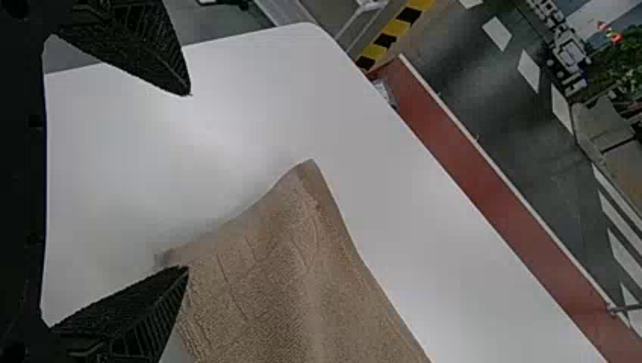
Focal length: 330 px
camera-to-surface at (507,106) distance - 4.1 metres
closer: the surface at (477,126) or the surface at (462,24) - The surface at (477,126)
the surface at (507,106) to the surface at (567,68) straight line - 5.1 metres
